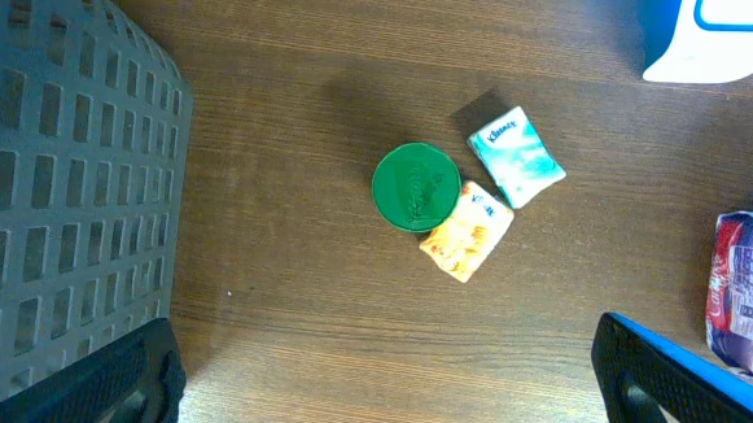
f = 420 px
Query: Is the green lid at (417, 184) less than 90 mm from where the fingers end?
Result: No.
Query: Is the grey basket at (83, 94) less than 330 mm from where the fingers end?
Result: Yes.
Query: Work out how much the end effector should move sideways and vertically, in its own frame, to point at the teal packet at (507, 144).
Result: Right by 101 mm, then down by 51 mm.
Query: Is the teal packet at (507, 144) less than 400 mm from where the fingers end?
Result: Yes.
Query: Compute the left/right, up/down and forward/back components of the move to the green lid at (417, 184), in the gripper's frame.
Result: Right by 21 mm, then down by 61 mm, then forward by 209 mm.
